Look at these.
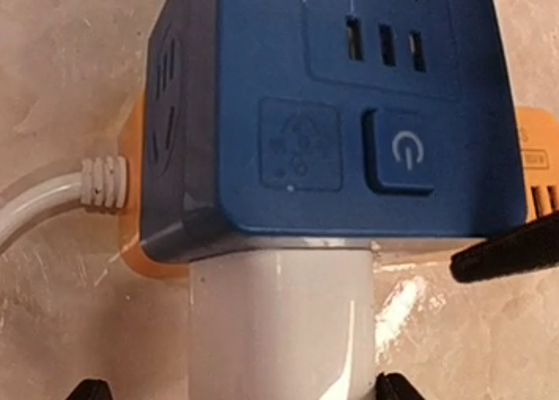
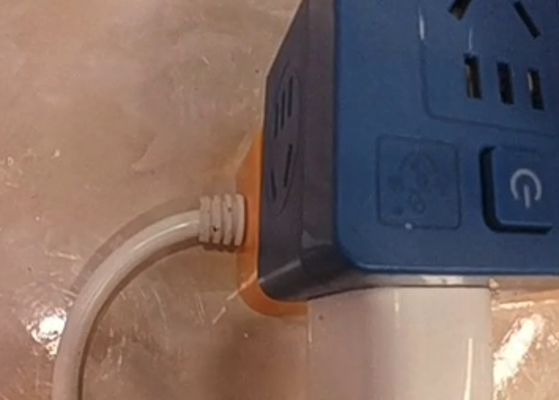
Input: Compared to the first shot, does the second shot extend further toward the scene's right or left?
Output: left
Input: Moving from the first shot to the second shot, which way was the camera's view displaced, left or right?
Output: left
